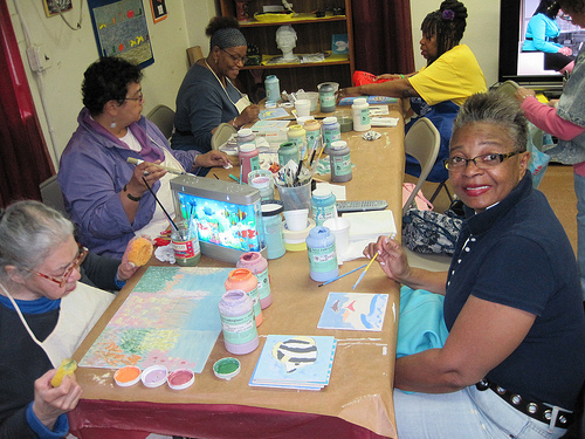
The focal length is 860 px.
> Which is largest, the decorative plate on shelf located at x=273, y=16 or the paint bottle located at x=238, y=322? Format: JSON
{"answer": "decorative plate on shelf"}
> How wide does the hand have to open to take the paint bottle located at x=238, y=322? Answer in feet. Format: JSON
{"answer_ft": 0.2}
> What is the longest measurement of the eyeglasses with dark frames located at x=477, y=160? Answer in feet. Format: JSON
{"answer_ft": 0.5}
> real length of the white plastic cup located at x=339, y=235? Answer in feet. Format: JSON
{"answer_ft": 0.3}
